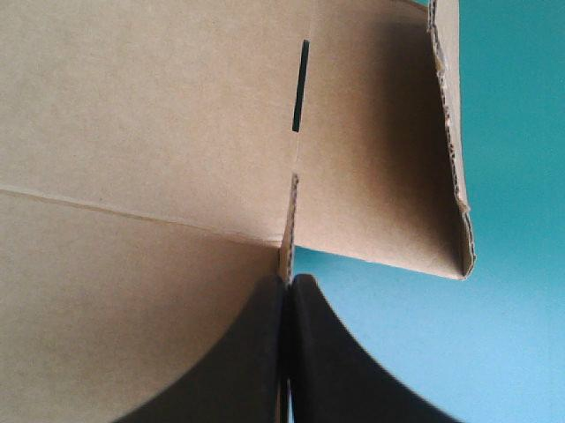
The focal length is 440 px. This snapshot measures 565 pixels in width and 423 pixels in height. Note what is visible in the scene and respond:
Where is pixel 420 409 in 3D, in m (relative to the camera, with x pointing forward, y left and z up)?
(0.063, -0.020, -0.031)

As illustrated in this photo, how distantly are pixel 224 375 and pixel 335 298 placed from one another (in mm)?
215

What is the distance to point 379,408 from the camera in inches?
2.47

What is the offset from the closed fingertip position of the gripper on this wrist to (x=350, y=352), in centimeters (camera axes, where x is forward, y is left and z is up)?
(-4.1, -1.1, 0.2)

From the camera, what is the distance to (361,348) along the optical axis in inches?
3.28

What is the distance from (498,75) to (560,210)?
0.12m

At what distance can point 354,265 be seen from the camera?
0.952ft

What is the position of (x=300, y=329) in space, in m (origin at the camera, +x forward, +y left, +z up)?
(0.090, -0.004, -0.028)

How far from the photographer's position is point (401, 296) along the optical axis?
1.004ft

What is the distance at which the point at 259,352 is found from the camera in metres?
0.08

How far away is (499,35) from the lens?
375 millimetres

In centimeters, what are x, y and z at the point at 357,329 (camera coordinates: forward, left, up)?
(28.4, -5.0, -9.0)

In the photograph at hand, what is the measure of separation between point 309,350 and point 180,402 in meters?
0.03

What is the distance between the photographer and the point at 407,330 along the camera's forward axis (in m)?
0.30

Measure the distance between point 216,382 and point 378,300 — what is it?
0.798 ft

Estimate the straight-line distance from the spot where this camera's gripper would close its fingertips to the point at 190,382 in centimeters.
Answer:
5.5

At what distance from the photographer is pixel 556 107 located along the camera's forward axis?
1.190ft

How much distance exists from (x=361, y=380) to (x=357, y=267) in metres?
0.22

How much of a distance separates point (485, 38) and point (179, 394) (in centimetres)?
39.3

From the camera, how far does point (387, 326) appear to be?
29.7 centimetres
